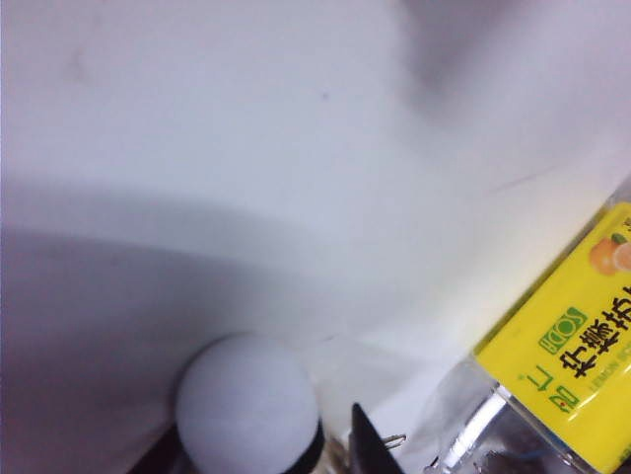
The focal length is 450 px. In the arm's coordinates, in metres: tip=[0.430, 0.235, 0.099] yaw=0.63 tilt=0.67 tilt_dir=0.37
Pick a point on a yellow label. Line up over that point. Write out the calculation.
Yellow label: pixel (559, 355)
Where the gripper would land: (279, 410)
Offset right in the image ≈ 0.102 m
Offset up in the image ≈ -0.046 m (measured parallel to the ground, though from here the point appears above the landing spot)
Image right, in the arm's axes = (cos(yaw), sin(yaw)) = (cos(0.63), sin(0.63)) = (0.808, 0.589)
Image up, in the arm's axes = (-sin(yaw), cos(yaw)) = (-0.589, 0.808)
Move = offset right × image right + offset up × image up = 0.102 × (0.808, 0.589) + (-0.046) × (-0.589, 0.808) = (0.110, 0.023) m
Target = tip + move = (0.430, 0.235) + (0.110, 0.023) = (0.540, 0.258) m
Distance to move = √(0.110² + 0.023²) = 0.112 m
Already lined up (within 0.02 m)? 0.112 ≥ 0.02, so no
